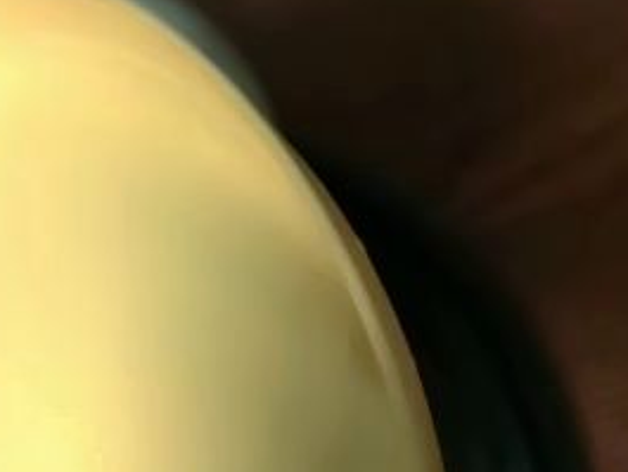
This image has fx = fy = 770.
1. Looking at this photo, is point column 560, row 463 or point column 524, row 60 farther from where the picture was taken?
point column 524, row 60
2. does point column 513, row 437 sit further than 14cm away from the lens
yes
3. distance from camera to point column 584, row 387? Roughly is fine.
27cm
